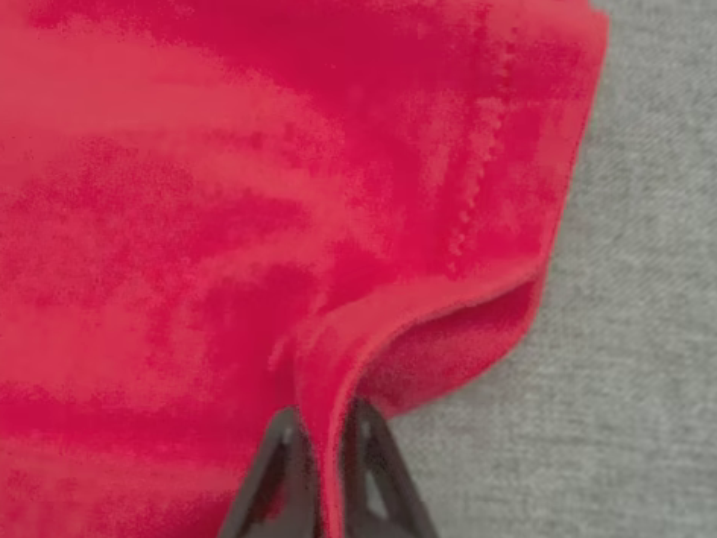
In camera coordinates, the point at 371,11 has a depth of 0.122 metres.
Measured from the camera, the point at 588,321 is 0.113 metres away.
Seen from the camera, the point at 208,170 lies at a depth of 0.112 metres.
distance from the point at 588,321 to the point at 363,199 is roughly 0.038 metres
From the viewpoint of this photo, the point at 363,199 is 0.116 metres away.
